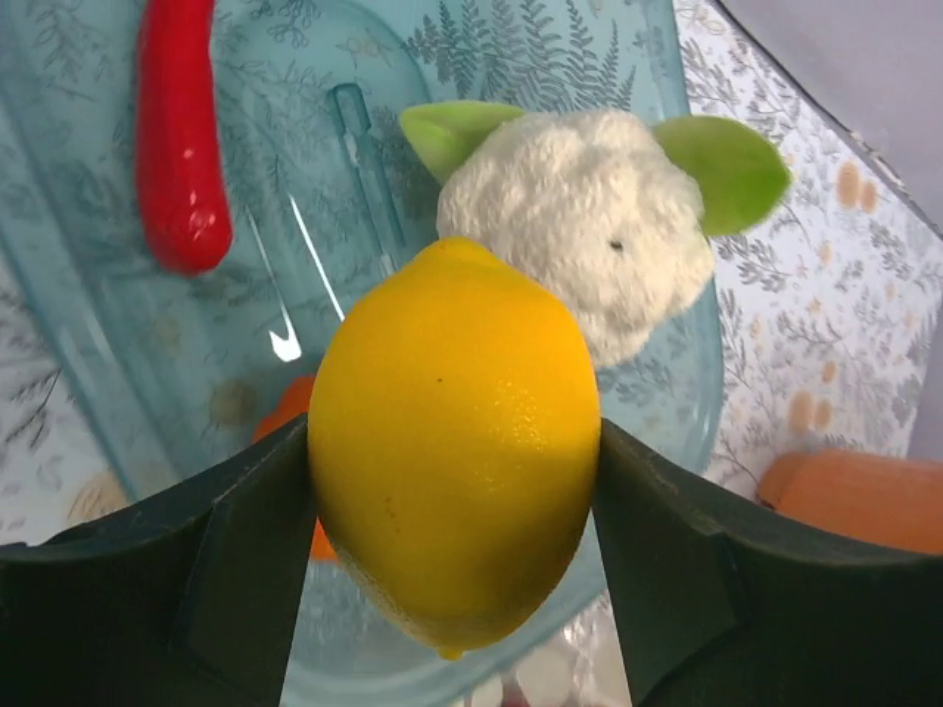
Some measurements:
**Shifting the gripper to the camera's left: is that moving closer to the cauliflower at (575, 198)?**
No.

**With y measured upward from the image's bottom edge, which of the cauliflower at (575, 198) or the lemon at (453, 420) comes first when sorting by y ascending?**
The lemon.

